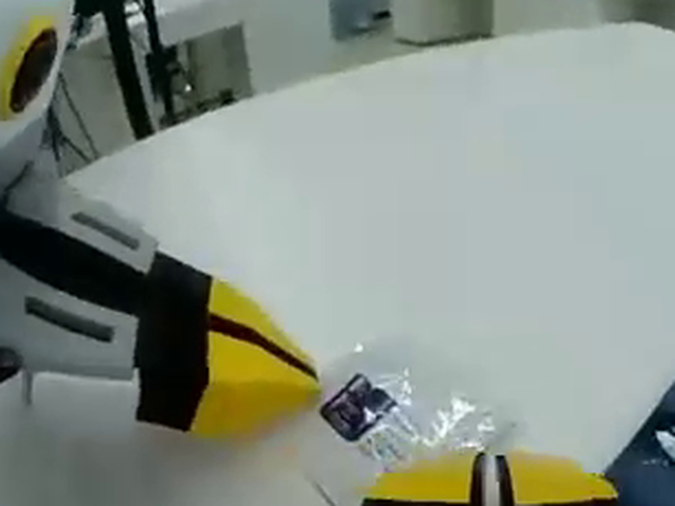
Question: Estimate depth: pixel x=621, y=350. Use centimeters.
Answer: 15.9 cm or so.

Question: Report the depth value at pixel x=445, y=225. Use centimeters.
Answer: About 24.4 cm.

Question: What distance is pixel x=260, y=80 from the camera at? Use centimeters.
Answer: Pixel x=260, y=80 sits about 184.4 cm away.

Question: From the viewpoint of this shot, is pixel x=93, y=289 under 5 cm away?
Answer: No

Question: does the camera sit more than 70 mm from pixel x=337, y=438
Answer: Yes

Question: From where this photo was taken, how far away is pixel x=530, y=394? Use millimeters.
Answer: About 154 mm.

